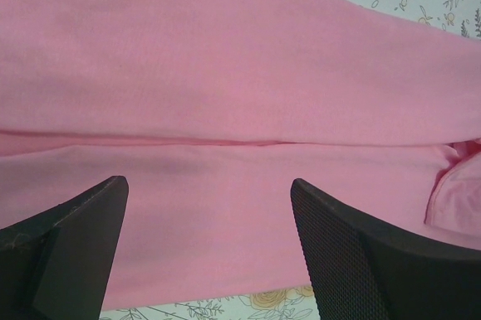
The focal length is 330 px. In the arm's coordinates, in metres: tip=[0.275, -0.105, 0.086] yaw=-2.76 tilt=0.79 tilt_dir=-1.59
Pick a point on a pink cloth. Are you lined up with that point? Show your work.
Pink cloth: pixel (203, 80)
Where the gripper would land if it went straight down: (168, 156)
Gap right in the image ≈ 0.024 m
Gap up in the image ≈ 0.051 m
Image right, in the arm's axes = (cos(yaw), sin(yaw)) = (cos(-2.76), sin(-2.76)) = (-0.928, -0.372)
Image up, in the arm's axes = (-sin(yaw), cos(yaw)) = (0.372, -0.928)
Move = gap right × image right + gap up × image up = 0.024 × (-0.928, -0.372) + 0.051 × (0.372, -0.928) = (-0.003, -0.056) m
Target = tip + move = (0.275, -0.105) + (-0.003, -0.056) = (0.272, -0.161) m
Length of the move = √((-0.003)² + (-0.056)²) = 0.056 m
Lined up (within 0.02 m)? 0.056 ≥ 0.02, so no
